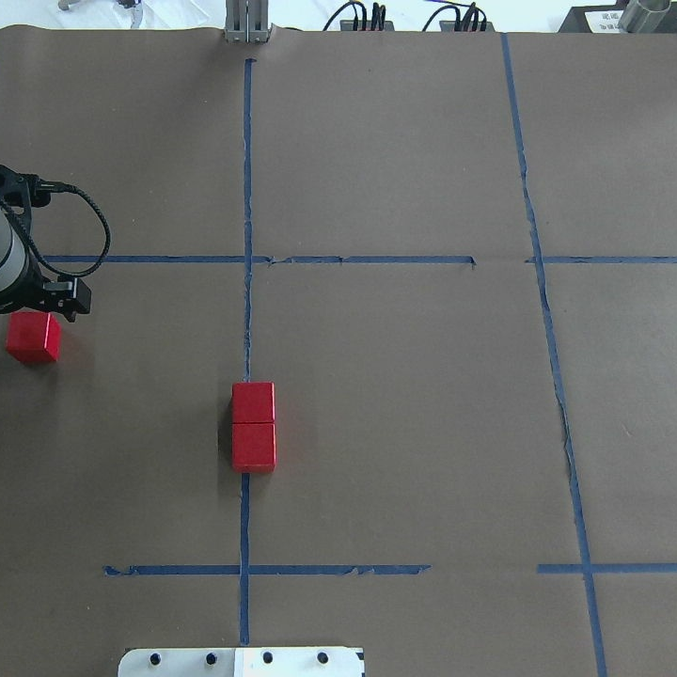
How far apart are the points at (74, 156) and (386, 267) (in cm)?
47.7
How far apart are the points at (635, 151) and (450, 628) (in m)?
0.73
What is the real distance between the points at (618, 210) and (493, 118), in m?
0.22
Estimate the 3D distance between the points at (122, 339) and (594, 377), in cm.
60.9
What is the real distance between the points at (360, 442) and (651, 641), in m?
0.39
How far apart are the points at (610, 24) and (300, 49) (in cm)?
52.5
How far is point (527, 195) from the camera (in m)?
0.94
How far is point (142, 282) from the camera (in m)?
0.89
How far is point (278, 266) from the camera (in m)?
0.90
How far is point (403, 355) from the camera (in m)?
0.85
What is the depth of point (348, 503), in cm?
78.7
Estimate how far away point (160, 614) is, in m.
0.74
